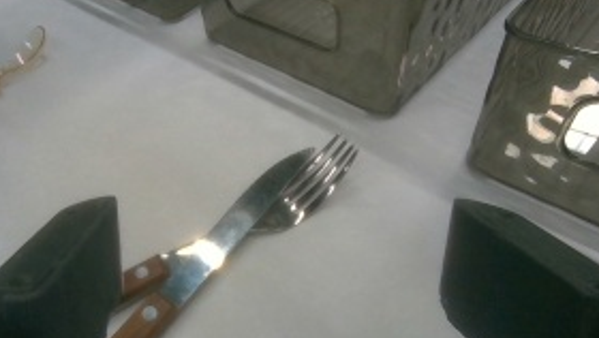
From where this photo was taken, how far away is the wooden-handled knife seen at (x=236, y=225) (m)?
Around 0.215 meters
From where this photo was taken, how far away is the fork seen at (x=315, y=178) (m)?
Around 0.234 meters
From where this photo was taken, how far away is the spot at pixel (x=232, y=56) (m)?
Around 0.315 meters
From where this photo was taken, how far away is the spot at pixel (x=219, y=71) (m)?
Around 0.305 meters
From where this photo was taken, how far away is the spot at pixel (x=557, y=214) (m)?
Around 0.223 meters
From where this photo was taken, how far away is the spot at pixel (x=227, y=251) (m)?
Around 0.206 meters
